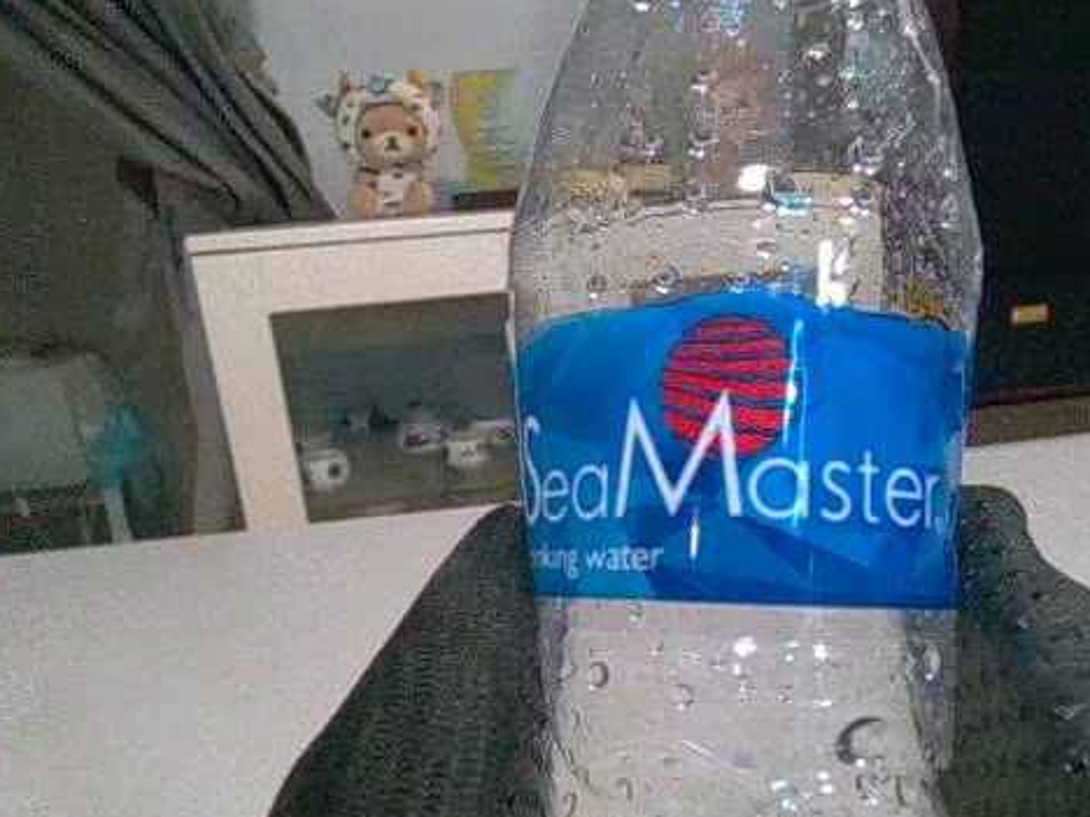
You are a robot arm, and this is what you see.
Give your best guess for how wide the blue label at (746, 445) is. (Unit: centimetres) 2.6 cm
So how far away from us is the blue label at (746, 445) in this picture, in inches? 3.0 in
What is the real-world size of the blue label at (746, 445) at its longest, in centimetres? 4.1 cm
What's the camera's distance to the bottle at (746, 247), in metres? 0.082 m
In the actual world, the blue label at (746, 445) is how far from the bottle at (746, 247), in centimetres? 1.8 cm
